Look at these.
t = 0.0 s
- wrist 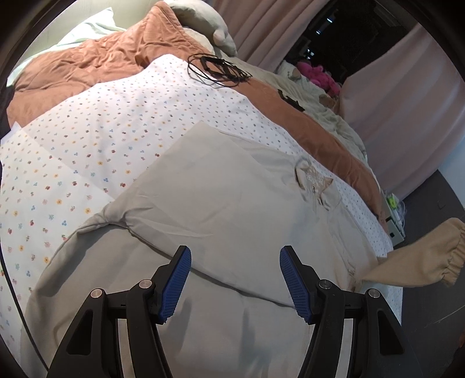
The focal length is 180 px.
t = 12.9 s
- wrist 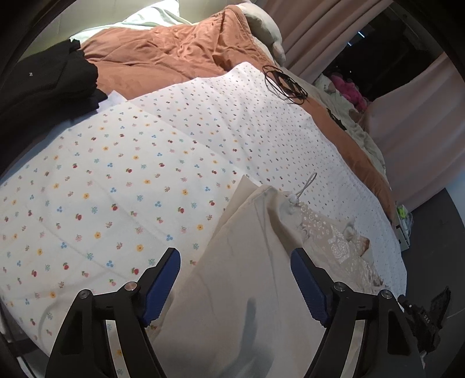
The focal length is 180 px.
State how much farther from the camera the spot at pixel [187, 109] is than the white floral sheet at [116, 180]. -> 13.7 cm
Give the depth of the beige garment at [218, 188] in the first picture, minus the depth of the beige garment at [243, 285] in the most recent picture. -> 9.9 cm
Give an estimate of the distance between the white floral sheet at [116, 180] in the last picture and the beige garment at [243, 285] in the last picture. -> 18.2 cm
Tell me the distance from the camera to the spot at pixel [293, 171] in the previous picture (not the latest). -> 41.0 cm
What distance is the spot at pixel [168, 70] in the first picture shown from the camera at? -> 40.7 cm
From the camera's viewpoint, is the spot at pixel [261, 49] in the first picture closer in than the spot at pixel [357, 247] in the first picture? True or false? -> false
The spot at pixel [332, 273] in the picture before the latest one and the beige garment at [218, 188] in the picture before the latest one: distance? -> 25.0 cm
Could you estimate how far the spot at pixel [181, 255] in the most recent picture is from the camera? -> 17.3 cm
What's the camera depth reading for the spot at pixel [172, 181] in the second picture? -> 20.8 cm
